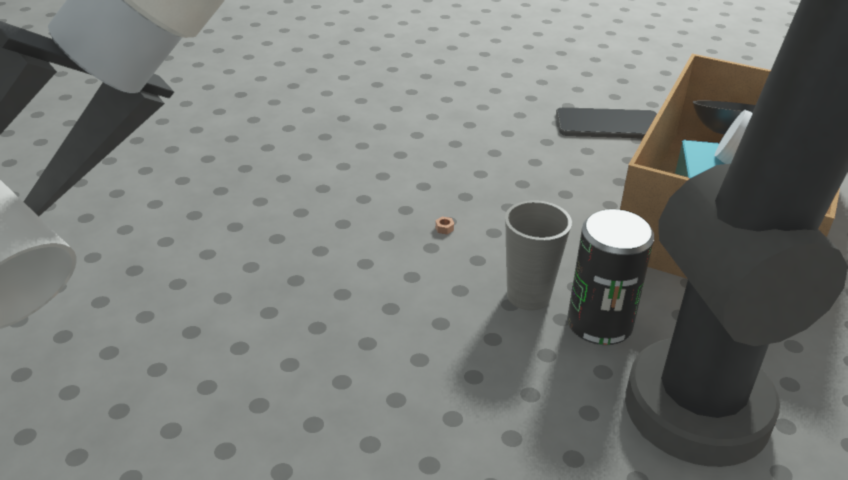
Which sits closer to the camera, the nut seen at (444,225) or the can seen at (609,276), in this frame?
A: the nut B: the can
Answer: B
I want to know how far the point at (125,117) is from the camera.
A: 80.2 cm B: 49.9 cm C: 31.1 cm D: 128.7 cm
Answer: B
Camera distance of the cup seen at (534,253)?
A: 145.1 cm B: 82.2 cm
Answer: B
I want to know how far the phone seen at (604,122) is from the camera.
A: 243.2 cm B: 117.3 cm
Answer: B
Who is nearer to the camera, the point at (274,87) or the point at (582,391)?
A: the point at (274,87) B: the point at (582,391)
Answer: B
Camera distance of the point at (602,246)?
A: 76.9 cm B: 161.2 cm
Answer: A
